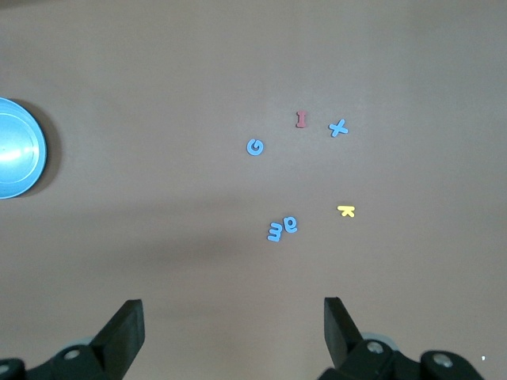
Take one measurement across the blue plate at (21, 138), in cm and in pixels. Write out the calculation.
True span ≈ 16.6 cm
Edges: (23, 108), (23, 192)
Span in the image = 192 - 108 = 84 px
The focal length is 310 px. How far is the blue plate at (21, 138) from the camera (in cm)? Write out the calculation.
Distance = focal length · true span / span in the image = 310 · 16.6 / 84 = 61.3 cm
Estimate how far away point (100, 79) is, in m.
0.60
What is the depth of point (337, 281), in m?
0.63
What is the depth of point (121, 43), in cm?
58.9
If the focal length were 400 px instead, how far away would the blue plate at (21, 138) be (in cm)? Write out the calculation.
Distance = focal length · true span / span in the image = 400 · 16.6 / 84 = 79.0 cm
